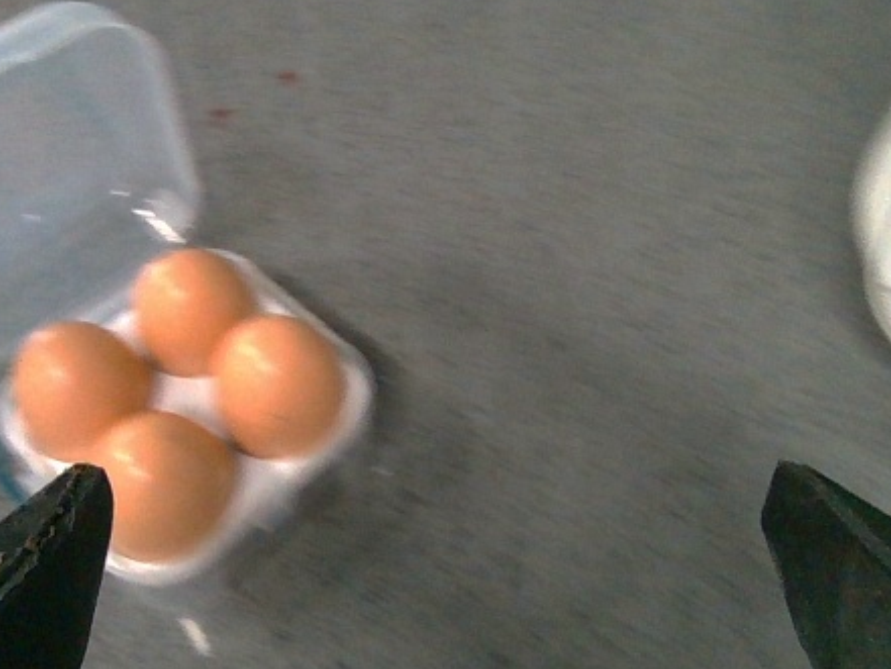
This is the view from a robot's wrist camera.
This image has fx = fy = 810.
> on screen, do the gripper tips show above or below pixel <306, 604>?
above
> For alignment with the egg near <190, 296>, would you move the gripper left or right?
left
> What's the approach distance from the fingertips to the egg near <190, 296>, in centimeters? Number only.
15.0
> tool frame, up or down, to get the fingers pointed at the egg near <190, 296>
down
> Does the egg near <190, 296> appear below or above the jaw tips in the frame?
above
